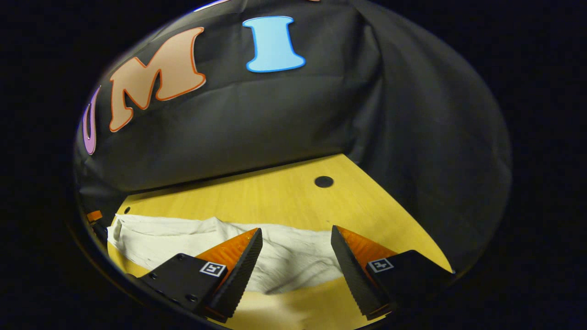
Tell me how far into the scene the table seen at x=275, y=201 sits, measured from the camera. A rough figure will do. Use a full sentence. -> Relative to the camera, the table seen at x=275, y=201 sits at a depth of 0.34 m.
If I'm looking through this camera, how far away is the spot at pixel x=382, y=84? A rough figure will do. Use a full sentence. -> Along the camera's viewing axis, the spot at pixel x=382, y=84 is 0.41 m out.
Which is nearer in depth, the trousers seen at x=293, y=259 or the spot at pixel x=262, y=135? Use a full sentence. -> Of the two, the trousers seen at x=293, y=259 and the spot at pixel x=262, y=135, the one nearest the camera is the trousers seen at x=293, y=259.
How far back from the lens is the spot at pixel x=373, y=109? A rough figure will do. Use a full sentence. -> The range from the camera to the spot at pixel x=373, y=109 is 0.45 m.
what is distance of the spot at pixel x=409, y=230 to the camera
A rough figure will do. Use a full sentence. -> The camera is separated from the spot at pixel x=409, y=230 by 0.20 m.
